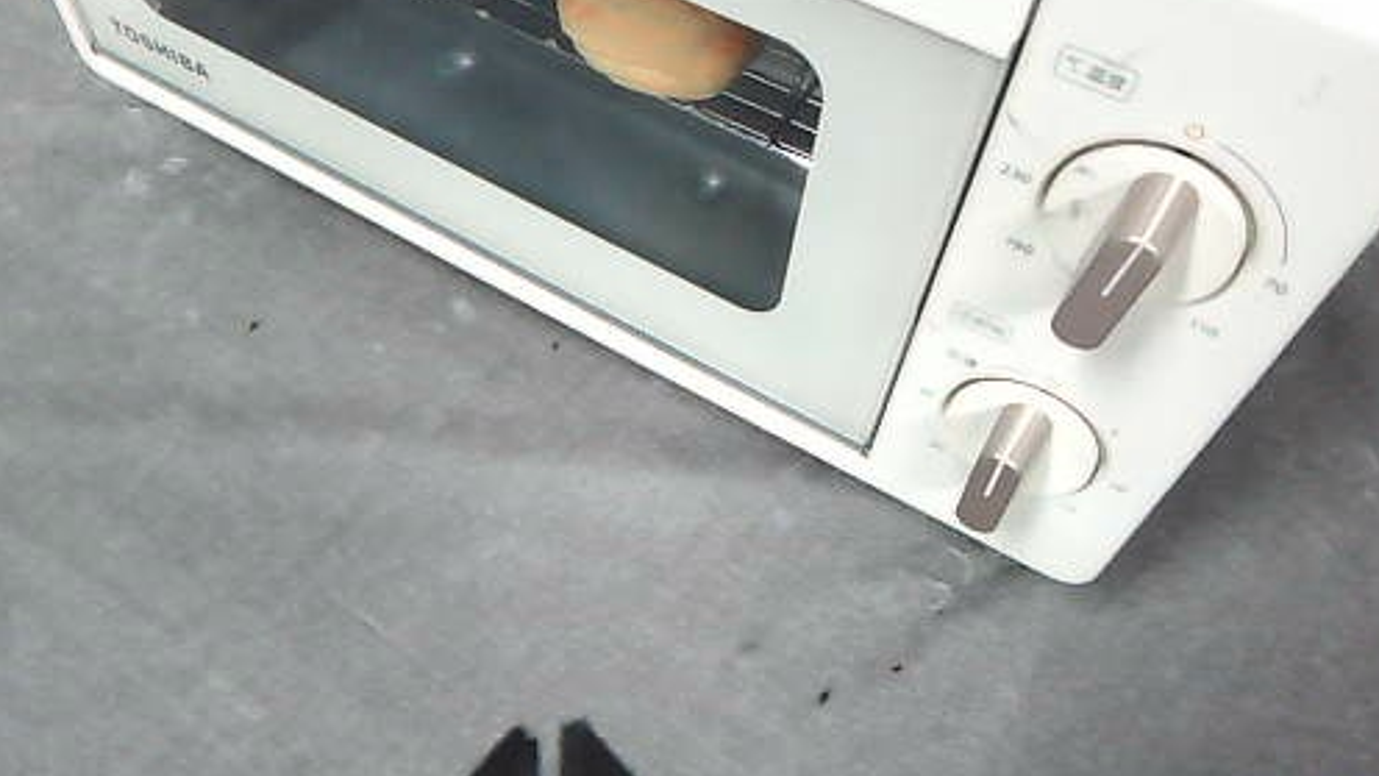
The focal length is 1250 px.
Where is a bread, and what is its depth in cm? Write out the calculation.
Location: (657, 31)
Edges: (558, 1), (736, 80)
Size in the image = sqrt((736 - 558)**2 + (80 - 1)**2) = 195 px
Actual size ~ 5.0 cm
Distance = focal length * actual size / size in the image = 1250 * 5.0 / 195 = 32.1 cm
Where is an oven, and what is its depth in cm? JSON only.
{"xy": [1188, 54], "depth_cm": 20.0}
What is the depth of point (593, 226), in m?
0.350
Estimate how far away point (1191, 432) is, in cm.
26.1
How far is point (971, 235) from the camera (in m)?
0.255
